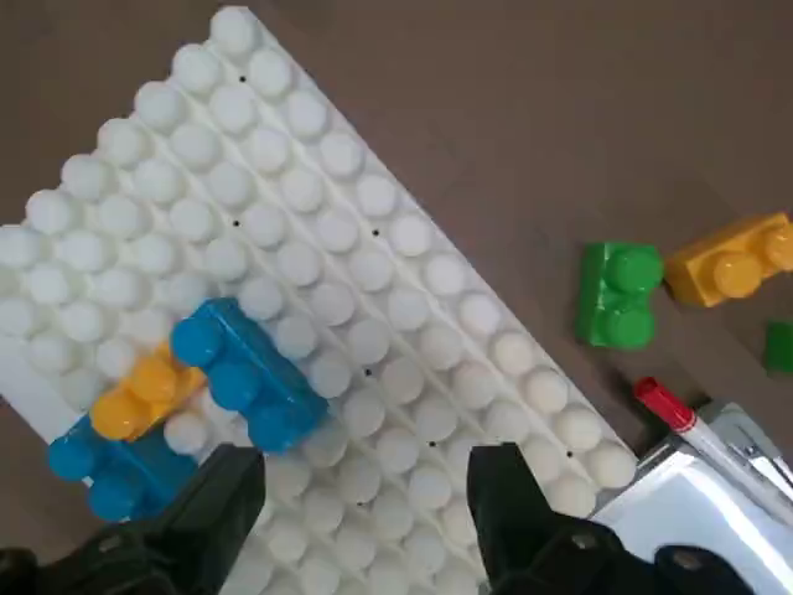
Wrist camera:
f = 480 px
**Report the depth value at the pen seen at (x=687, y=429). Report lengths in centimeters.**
I'd estimate 27.4 cm.

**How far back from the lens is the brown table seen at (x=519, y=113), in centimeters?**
31.1 cm from the camera.

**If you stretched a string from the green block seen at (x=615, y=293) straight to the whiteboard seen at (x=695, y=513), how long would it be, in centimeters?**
Somewhere around 15.7 cm.

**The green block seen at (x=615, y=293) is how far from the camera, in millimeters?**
The green block seen at (x=615, y=293) sits about 277 mm away.

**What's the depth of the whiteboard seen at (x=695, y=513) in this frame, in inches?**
Looks like 12.0 in.

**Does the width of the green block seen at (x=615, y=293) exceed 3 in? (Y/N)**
N

